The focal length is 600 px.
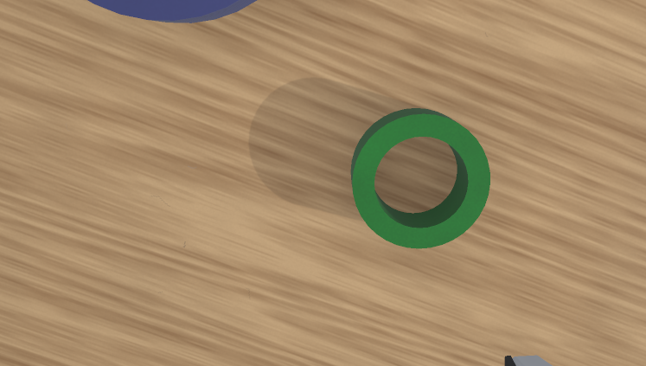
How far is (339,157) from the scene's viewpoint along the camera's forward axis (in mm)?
224

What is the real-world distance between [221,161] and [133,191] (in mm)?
35

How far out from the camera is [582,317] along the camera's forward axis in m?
0.236

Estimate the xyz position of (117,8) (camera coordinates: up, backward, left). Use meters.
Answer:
(0.054, -0.190, 0.064)

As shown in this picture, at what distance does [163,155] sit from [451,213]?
0.107 meters

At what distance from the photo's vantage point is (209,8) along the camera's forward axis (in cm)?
18.9

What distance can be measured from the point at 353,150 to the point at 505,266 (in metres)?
0.075

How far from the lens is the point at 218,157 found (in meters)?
0.224

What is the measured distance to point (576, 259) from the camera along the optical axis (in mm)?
231

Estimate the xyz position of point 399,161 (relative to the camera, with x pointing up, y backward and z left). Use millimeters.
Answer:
(8, -223, -29)

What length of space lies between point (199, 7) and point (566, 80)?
130mm

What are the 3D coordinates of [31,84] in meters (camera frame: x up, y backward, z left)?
(0.035, -0.220, 0.105)

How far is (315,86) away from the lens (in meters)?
0.218

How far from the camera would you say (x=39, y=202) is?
22.9 centimetres

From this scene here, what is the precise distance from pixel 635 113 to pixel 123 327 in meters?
0.211

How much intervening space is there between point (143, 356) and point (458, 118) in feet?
0.507

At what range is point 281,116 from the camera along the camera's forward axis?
221mm

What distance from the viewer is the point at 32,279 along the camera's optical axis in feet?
0.776
